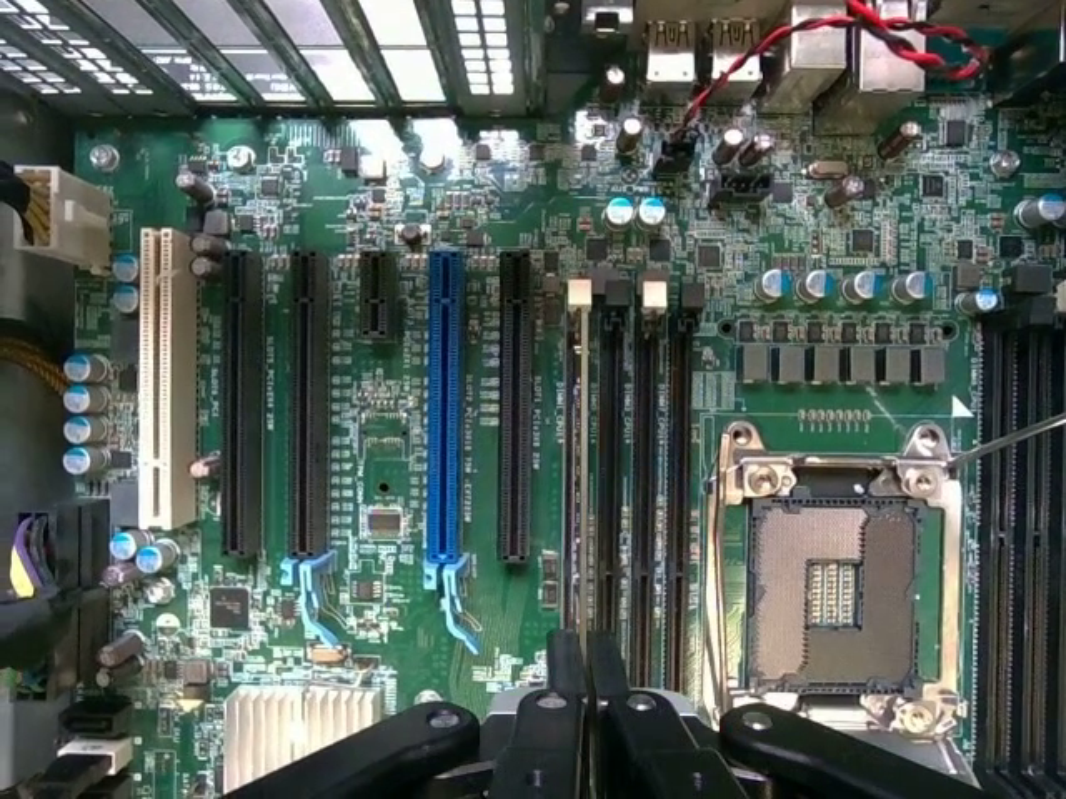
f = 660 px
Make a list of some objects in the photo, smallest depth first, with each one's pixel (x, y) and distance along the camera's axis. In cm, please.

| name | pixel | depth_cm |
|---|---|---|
| cylindrical capacitor | [906, 133] | 18.3 |
| cylindrical capacitor | [732, 140] | 18.4 |
| cylindrical capacitor | [762, 145] | 18.4 |
| cylindrical capacitor | [848, 188] | 18.4 |
| white PCI slot | [167, 368] | 18.5 |
| cylindrical capacitor | [630, 133] | 18.5 |
| cylindrical capacitor | [910, 288] | 18.8 |
| cylindrical capacitor | [858, 288] | 18.8 |
| cylindrical capacitor | [190, 183] | 18.8 |
| cylindrical capacitor | [1031, 213] | 18.9 |
| cylindrical capacitor | [77, 398] | 19.0 |
| black PCIe slot | [310, 273] | 19.0 |
| cylindrical capacitor | [79, 460] | 19.0 |
| cylindrical capacitor | [79, 430] | 19.0 |
| cylindrical capacitor | [79, 367] | 19.1 |
| black PCIe slot | [515, 268] | 19.1 |
| cylindrical capacitor | [124, 545] | 19.2 |
| cylindrical capacitor | [155, 558] | 19.2 |
| black PCIe slot | [242, 413] | 19.3 |
| cylindrical capacitor | [130, 643] | 19.5 |

